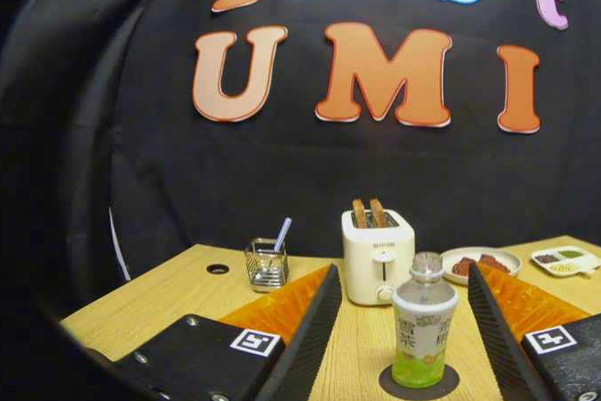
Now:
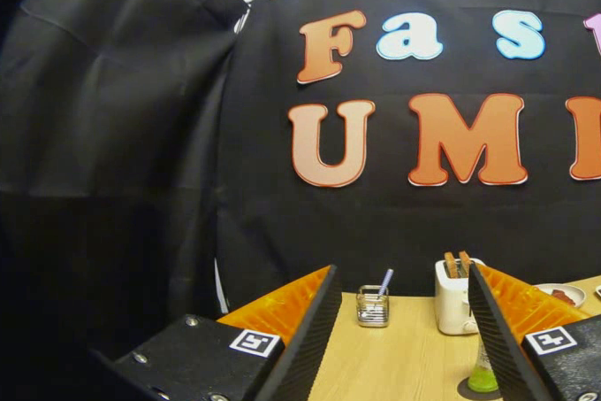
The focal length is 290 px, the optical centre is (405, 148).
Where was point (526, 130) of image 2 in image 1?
[451, 70]
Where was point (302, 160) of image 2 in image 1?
[202, 91]
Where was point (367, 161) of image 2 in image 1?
[271, 91]
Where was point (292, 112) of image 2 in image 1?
[199, 41]
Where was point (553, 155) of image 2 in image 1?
[480, 100]
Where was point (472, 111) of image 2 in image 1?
[394, 43]
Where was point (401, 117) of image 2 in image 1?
[315, 45]
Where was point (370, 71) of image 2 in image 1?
[290, 0]
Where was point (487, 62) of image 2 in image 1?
[417, 0]
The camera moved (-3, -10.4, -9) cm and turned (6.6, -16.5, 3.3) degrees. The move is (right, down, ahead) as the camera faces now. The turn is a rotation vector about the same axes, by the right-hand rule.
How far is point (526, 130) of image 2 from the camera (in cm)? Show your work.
In image 1: (451, 70)
Lens distortion: too large to triangulate
Depth ≈ 78.2 cm
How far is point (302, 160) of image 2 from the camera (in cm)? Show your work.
In image 1: (202, 91)
Lens distortion: too large to triangulate
Depth ≈ 82.5 cm
